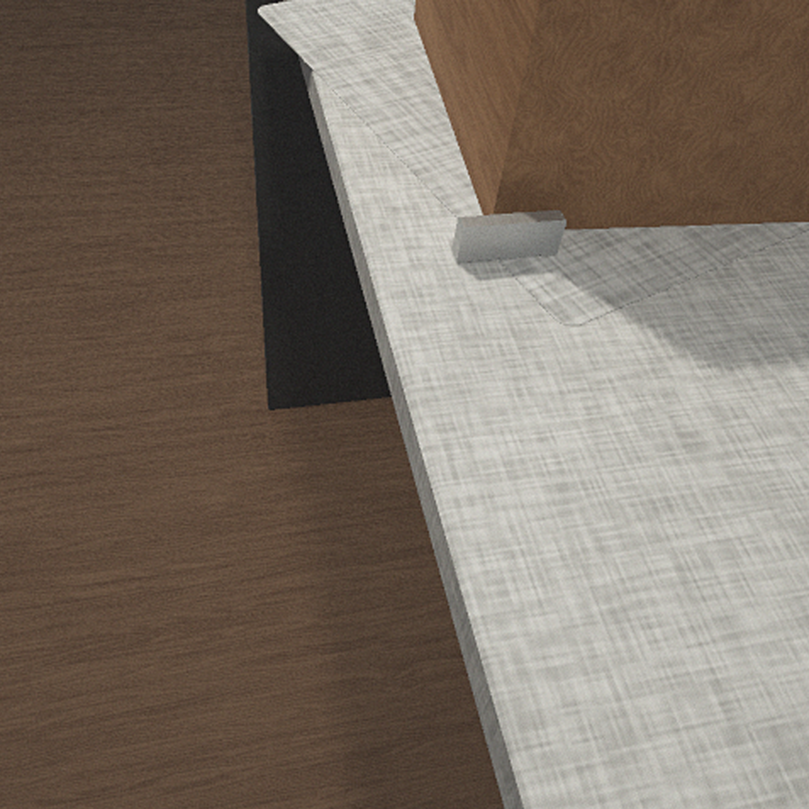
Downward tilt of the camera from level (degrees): 50 deg
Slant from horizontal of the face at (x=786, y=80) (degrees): 90 deg
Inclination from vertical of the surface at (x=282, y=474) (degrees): 90 deg
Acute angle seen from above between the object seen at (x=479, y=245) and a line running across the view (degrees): 13 deg
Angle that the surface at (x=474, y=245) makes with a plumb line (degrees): 0 deg
